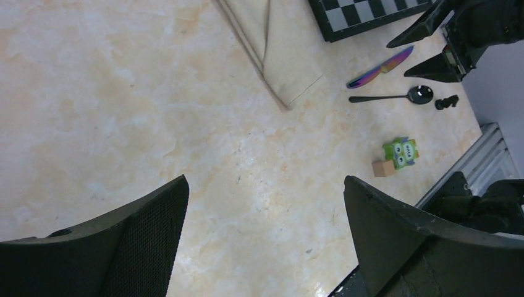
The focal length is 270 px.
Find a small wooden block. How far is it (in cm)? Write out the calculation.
Position in the image: (382, 166)
Opposite edges: (373, 170), (394, 167)
Size in pixels = sqrt((394 - 373)**2 + (170 - 167)**2) = 21 px
Physical size ~ 3.5 cm
Depth = focal length * physical size / size in pixels = 270 * 3.5 / 21 = 45.0 cm
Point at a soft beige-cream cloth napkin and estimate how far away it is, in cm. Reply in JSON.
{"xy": [266, 30], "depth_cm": 39.1}
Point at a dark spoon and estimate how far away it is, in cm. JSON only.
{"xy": [419, 95], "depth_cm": 52.8}
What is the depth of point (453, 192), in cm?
55.4
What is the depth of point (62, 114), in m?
0.288
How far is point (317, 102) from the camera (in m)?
0.436
